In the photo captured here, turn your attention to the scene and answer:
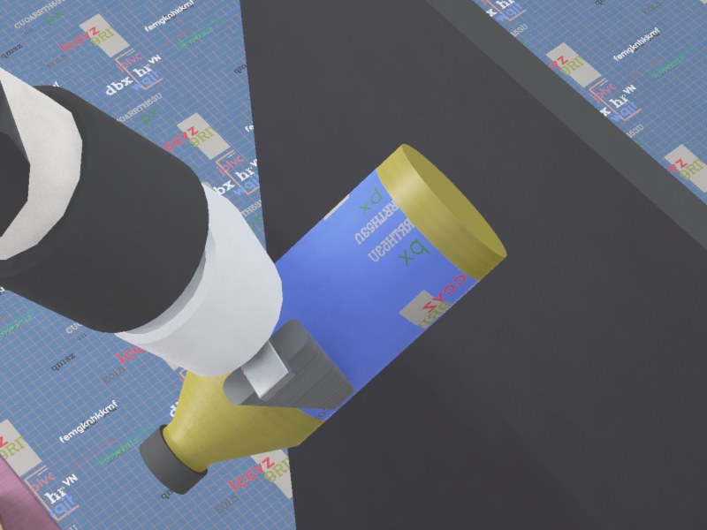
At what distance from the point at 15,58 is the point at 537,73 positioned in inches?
58.78

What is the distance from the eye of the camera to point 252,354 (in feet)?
2.511

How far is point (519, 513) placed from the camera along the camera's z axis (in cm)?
141.8

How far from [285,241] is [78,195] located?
0.824 metres

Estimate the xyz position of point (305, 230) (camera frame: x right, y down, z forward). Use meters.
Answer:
(-0.036, -0.026, 1.448)

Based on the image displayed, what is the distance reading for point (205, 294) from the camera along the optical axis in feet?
2.391

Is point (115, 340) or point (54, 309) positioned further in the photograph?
point (115, 340)

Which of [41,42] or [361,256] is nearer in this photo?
[361,256]

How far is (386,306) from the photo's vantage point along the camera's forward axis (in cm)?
81.3

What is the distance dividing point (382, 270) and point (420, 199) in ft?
0.111

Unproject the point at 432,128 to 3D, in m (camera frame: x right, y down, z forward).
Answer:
(0.048, -0.082, 1.166)

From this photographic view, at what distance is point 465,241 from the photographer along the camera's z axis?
806 millimetres

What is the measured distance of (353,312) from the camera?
32.01 inches

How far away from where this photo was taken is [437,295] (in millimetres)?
817

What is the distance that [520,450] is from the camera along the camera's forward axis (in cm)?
134.4

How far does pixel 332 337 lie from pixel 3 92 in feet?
0.739

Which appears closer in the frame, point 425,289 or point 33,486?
point 425,289
